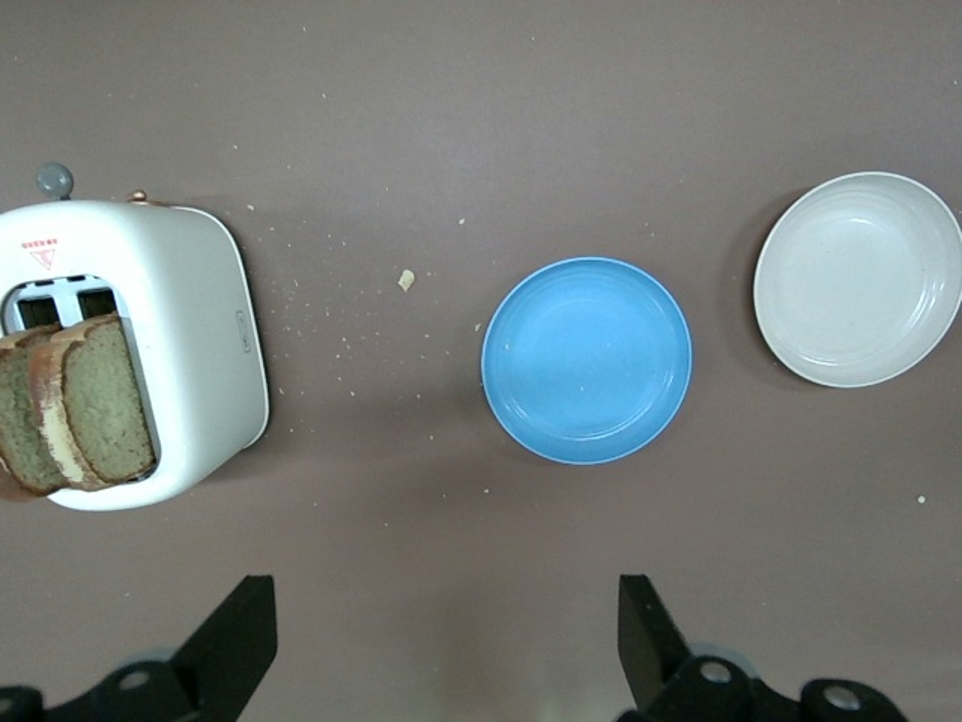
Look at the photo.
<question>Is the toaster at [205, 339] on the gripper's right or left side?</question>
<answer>Left.</answer>
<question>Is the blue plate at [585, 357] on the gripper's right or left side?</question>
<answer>Right.</answer>
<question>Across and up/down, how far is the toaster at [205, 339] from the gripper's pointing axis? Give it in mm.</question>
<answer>206 mm left / 59 mm up.</answer>
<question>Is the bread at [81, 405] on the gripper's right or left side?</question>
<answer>Left.</answer>
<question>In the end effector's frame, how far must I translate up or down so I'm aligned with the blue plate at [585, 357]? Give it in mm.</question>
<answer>37 mm up.</answer>
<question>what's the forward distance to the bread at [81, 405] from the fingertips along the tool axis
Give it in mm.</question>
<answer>194 mm.</answer>
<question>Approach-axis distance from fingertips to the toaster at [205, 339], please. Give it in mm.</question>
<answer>288 mm.</answer>
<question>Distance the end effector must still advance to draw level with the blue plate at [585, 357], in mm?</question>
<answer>405 mm.</answer>
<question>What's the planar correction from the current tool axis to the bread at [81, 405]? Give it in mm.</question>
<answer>239 mm left / 22 mm up.</answer>
